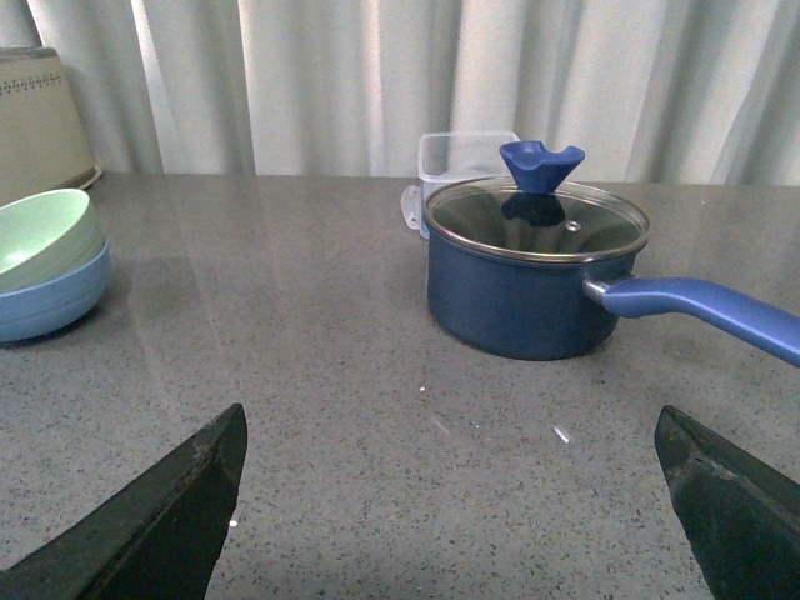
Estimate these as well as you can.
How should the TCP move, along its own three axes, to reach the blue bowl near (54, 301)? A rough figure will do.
27 centimetres left, then 11 centimetres down, then 24 centimetres forward

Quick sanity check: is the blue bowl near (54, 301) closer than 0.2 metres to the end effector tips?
nope

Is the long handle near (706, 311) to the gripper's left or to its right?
right

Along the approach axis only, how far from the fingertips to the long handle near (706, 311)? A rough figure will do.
15 centimetres

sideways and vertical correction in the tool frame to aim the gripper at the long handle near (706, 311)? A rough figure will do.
15 centimetres right, then 6 centimetres down

